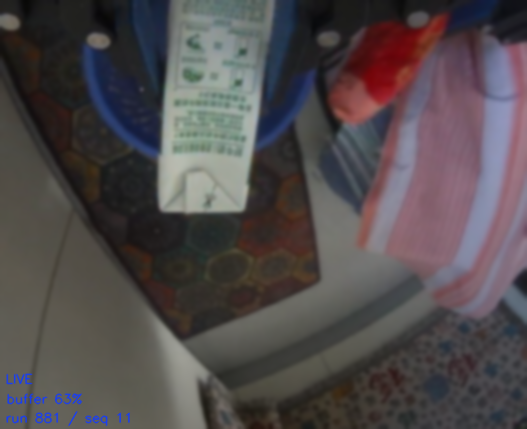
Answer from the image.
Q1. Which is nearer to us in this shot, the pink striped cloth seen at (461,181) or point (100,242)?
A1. The pink striped cloth seen at (461,181)

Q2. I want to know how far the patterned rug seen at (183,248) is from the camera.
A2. 0.705 m

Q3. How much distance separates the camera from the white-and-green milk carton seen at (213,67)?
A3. 0.103 m

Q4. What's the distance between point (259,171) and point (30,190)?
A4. 0.461 m

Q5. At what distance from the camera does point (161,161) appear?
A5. 0.120 m

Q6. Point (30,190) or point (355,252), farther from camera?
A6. Point (355,252)

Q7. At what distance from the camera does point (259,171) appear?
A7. 0.665 m

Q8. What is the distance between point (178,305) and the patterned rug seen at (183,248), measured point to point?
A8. 0.206 m

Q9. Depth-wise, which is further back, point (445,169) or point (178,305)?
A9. Point (178,305)

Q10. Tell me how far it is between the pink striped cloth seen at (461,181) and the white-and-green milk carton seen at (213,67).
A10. 0.248 m

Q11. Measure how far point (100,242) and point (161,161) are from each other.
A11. 0.578 m

